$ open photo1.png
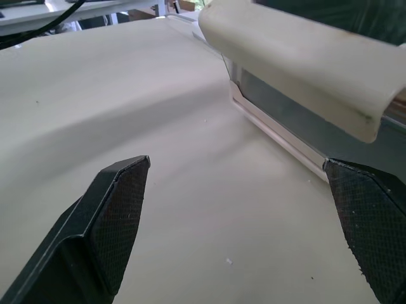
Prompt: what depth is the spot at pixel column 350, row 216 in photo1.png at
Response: 8.2 cm from the camera.

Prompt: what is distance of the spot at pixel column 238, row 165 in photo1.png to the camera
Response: The spot at pixel column 238, row 165 in photo1.png sits about 25.7 cm away.

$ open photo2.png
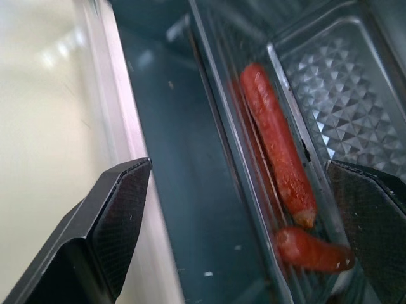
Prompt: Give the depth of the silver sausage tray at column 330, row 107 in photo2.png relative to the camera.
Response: It's about 22.6 cm away.

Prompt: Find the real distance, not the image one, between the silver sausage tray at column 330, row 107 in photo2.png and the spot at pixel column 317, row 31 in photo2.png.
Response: ~7.2 cm

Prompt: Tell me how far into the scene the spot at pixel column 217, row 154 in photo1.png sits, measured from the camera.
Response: Its depth is about 27.1 cm.

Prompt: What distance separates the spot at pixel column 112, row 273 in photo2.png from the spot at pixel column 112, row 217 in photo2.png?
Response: Just about 1.4 cm.

